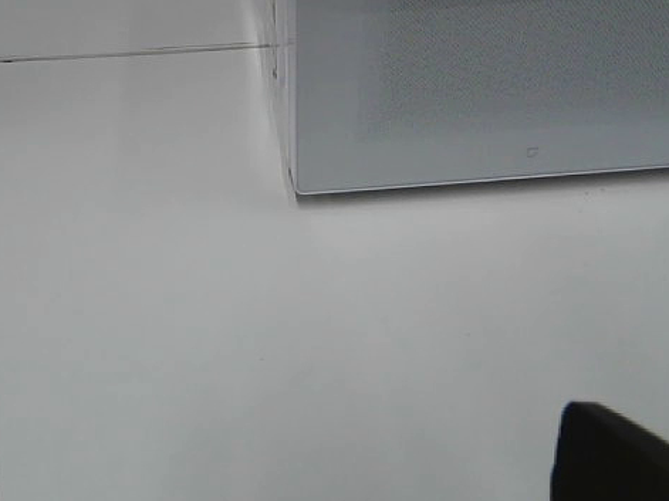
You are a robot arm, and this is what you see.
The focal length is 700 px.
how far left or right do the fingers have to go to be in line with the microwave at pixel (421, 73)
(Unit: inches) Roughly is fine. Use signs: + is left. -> -4
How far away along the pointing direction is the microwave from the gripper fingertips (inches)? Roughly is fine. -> 14
